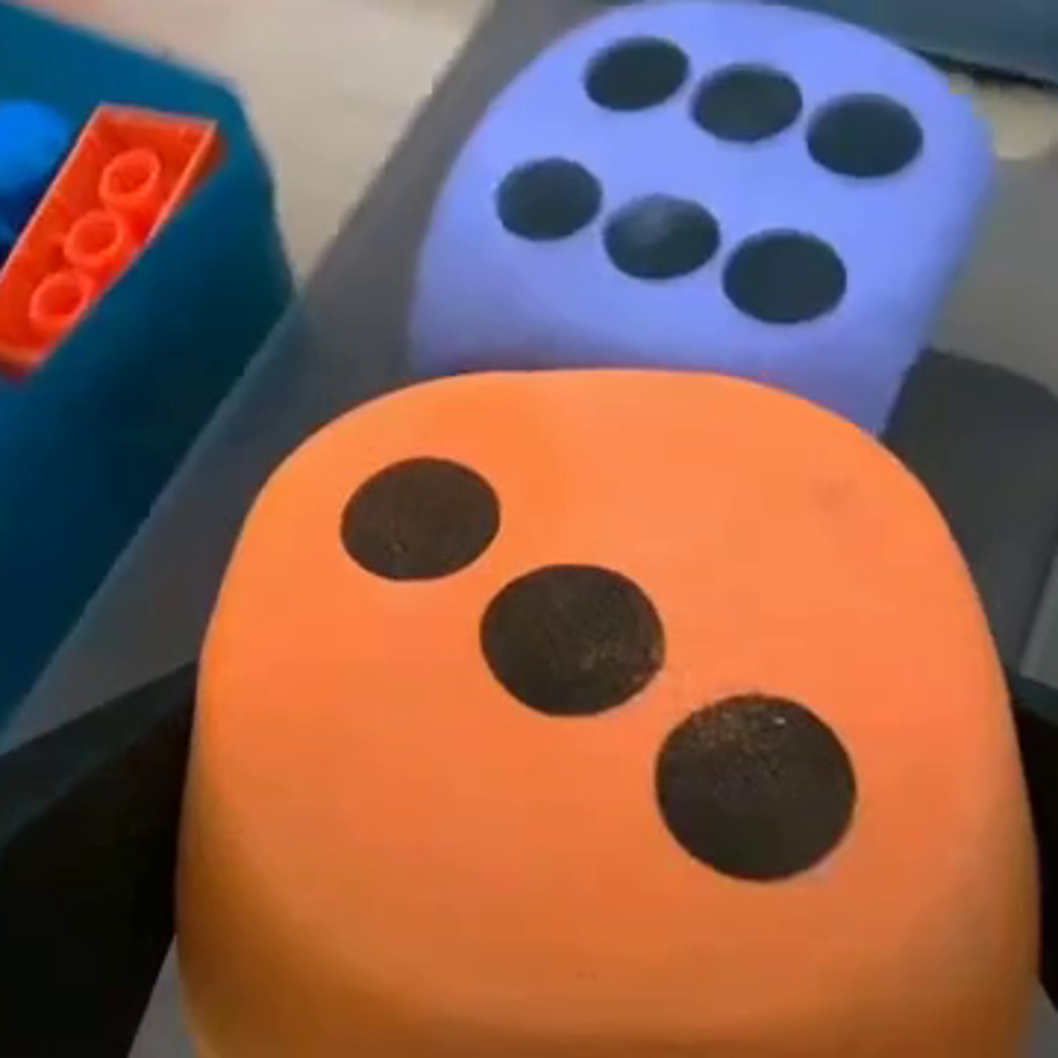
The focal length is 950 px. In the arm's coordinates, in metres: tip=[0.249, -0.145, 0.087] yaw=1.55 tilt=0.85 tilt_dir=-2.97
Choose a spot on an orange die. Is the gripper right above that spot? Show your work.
Orange die: pixel (598, 768)
Going straight down, the gripper lands at: (574, 696)
Offset right in the image ~ 0.004 m
Offset up in the image ~ -0.015 m
Image right, in the arm's axes = (cos(yaw), sin(yaw)) = (cos(1.55), sin(1.55)) = (0.021, 1.000)
Image up, in the arm's axes = (-sin(yaw), cos(yaw)) = (-1.000, 0.021)
Move = offset right * image right + offset up * image up = 0.004 * (0.021, 1.000) + (-0.015) * (-1.000, 0.021) = (0.015, 0.004) m
Target = tip + move = (0.249, -0.145) + (0.015, 0.004) = (0.264, -0.141) m
Length of the move = sqrt(0.015**2 + 0.004**2) = 0.016 m
Lined up (within 0.02 m)? 0.016 < 0.02, so yes
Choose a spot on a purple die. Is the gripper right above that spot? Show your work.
Purple die: pixel (700, 207)
Going straight down, the gripper lands at: (574, 696)
Offset right in the image ~ 0.021 m
Offset up in the image ~ 0.075 m
Image right, in the arm's axes = (cos(yaw), sin(yaw)) = (cos(1.55), sin(1.55)) = (0.021, 1.000)
Image up, in the arm's axes = (-sin(yaw), cos(yaw)) = (-1.000, 0.021)
Move = offset right * image right + offset up * image up = 0.021 * (0.021, 1.000) + 0.075 * (-1.000, 0.021) = (-0.075, 0.023) m
Target = tip + move = (0.249, -0.145) + (-0.075, 0.023) = (0.174, -0.122) m
Length of the move = sqrt((-0.075)**2 + 0.023**2) = 0.078 m
Lined up (within 0.02 m)? 0.078 >= 0.02, so no
